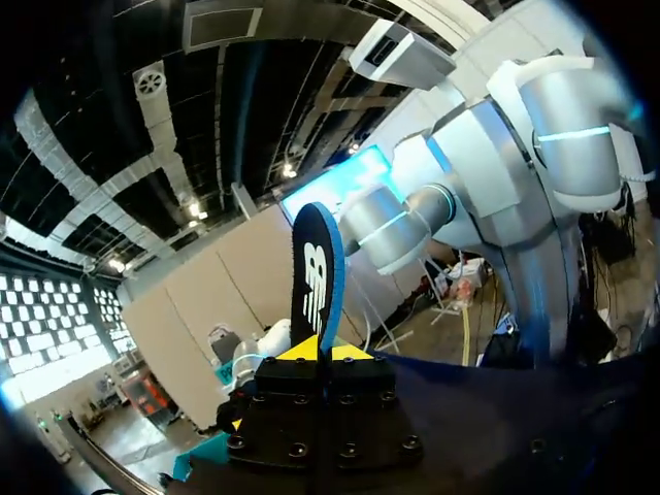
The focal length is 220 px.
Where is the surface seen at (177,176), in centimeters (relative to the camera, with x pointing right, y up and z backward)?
(-384.6, 194.7, -437.6)

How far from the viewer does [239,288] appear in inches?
79.99

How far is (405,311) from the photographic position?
254.8 cm

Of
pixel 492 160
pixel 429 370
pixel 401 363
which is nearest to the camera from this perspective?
pixel 492 160

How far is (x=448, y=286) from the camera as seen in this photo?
2.253 meters

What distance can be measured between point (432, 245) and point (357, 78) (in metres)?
5.389

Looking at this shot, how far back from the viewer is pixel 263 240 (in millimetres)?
2136

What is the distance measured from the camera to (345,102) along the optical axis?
559.4 centimetres

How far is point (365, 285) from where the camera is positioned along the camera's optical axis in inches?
97.95

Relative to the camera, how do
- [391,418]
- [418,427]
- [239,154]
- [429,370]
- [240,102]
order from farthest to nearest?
[239,154]
[240,102]
[429,370]
[418,427]
[391,418]

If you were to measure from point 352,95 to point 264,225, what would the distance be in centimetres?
589.0

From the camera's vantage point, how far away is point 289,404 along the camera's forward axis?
2.67 inches

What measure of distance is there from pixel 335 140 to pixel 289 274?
256.76 inches

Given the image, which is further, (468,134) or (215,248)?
(215,248)

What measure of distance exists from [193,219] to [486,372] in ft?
24.584

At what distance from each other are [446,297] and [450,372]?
203.5 cm

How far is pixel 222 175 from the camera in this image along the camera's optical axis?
5.803m

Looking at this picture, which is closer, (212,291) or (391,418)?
(391,418)

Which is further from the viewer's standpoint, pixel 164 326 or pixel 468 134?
pixel 164 326

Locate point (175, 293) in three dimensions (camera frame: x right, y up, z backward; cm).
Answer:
(-159.3, -42.5, -185.4)

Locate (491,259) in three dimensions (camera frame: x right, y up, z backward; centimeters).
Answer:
(55.6, -2.2, -59.1)

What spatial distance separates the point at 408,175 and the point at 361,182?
1.395m

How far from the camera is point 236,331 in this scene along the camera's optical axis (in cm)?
197.4
